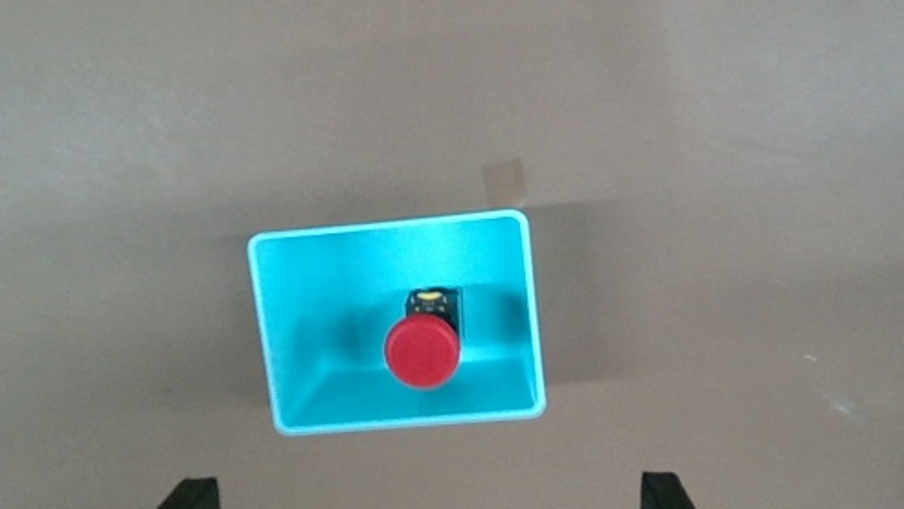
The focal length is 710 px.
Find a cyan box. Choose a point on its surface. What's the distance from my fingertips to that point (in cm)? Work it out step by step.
Where the fingertips would meet: pixel (435, 492), depth ≈ 16.4 cm
Cyan box: pixel (298, 328), depth ≈ 40.9 cm
Forward = object depth - fingertip depth = 40.9 - 16.4 = 24.5 cm
Right of the fingertips ≈ -9.4 cm
Down from the fingertips ≈ -0.2 cm
Straight-line distance = sqrt(forward^2 + right^2 + down^2) = sqrt(24.5^2 + (-9.4)^2 + (-0.2)^2) = 26.2 cm
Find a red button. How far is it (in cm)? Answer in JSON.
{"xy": [423, 351], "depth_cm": 36.2}
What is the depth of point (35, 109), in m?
0.435
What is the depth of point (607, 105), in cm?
41.7
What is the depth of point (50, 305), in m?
0.452
